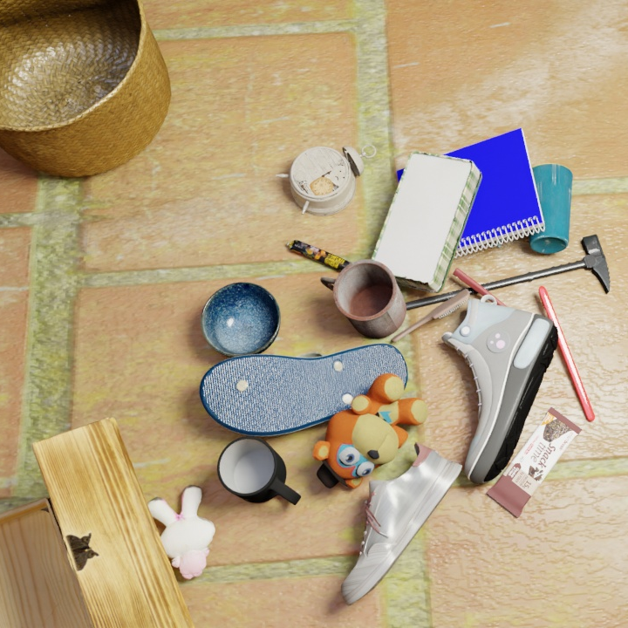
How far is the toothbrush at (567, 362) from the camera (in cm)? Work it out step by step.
Opposite edges: (539, 286), (592, 421)
Real size parallel to the image plane ~ 21.5 cm
Apparent size = sqrt((592 - 539)**2 + (421 - 286)**2) = 145 px
Focal length ~ 800 px
Distance = focal length * real size / apparent size = 800 * 21.5 / 145 = 118.6 cm
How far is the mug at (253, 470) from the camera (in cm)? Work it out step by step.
Opposite edges: (224, 448), (298, 501)
Real size parallel to the image plane ~ 12.4 cm
Apparent size = sqrt((298 - 224)**2 + (501 - 448)**2) = 91 px
Distance = focal length * real size / apparent size = 800 * 12.4 / 91 = 109.0 cm
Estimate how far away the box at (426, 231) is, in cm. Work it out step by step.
Opposite edges: (447, 156), (401, 285)
Real size parallel to the image plane ~ 20.7 cm
Apparent size = sqrt((447 - 401)**2 + (285 - 156)**2) = 137 px
Distance = focal length * real size / apparent size = 800 * 20.7 / 137 = 120.9 cm
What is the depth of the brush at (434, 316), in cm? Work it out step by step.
Opposite edges: (394, 342), (470, 292)
Real size parallel to the image plane ~ 13.5 cm
Apparent size = sqrt((470 - 394)**2 + (342 - 292)**2) = 91 px
Distance = focal length * real size / apparent size = 800 * 13.5 / 91 = 118.7 cm
